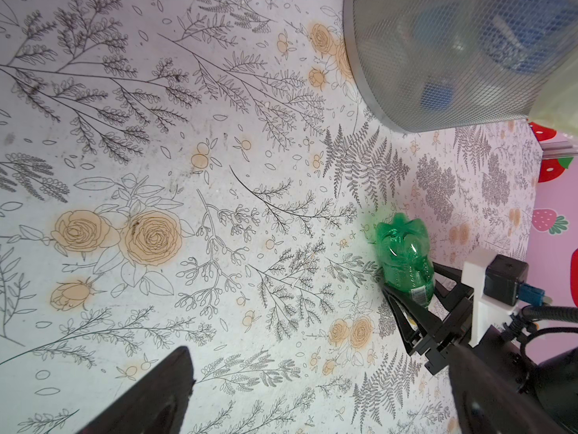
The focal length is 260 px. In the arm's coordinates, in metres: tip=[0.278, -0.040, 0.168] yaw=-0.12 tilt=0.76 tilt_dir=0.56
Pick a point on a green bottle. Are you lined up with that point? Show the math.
Green bottle: at (402, 241)
Where the gripper would land if lowered vertically: (206, 272)
Offset right in the image ~ 0.199 m
Offset up in the image ~ 0.013 m
Image right, in the arm's axes = (cos(yaw), sin(yaw)) = (cos(-0.12), sin(-0.12)) = (0.993, -0.120)
Image up, in the arm's axes = (-sin(yaw), cos(yaw)) = (0.120, 0.993)
Move = offset right * image right + offset up * image up = 0.199 * (0.993, -0.120) + 0.013 * (0.120, 0.993) = (0.199, -0.011) m
Goal = tip + move = (0.278, -0.040) + (0.199, -0.011) = (0.477, -0.051) m
Distance to move = sqrt(0.199**2 + (-0.011)**2) = 0.199 m
Lined up (within 0.02 m)? 0.199 >= 0.02, so no
